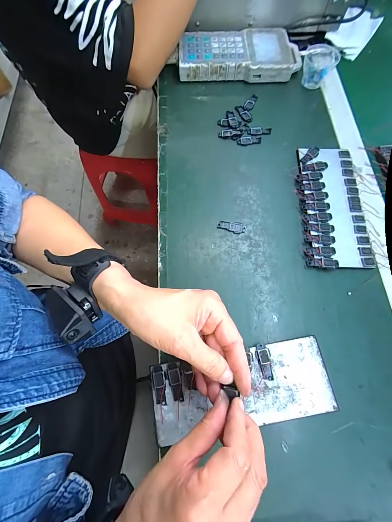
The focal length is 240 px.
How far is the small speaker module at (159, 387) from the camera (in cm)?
27.0
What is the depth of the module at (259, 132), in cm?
40.2
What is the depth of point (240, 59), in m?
0.422
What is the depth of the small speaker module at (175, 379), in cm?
27.1
